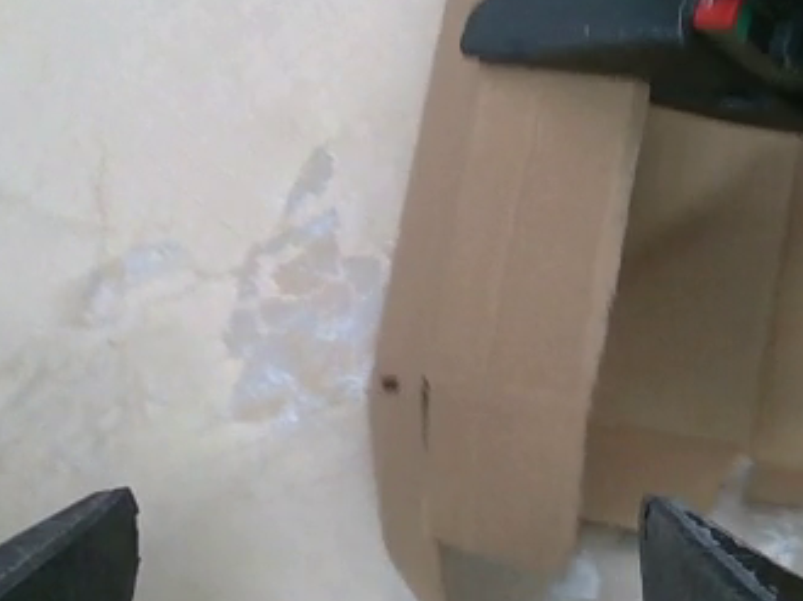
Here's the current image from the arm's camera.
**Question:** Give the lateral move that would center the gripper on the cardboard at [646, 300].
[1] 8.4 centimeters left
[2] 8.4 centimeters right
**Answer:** [2] 8.4 centimeters right

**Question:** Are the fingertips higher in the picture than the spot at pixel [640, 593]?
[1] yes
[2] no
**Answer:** [1] yes

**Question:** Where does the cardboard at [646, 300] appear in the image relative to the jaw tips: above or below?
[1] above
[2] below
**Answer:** [1] above

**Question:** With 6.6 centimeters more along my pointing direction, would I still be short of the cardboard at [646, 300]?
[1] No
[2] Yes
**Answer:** [2] Yes

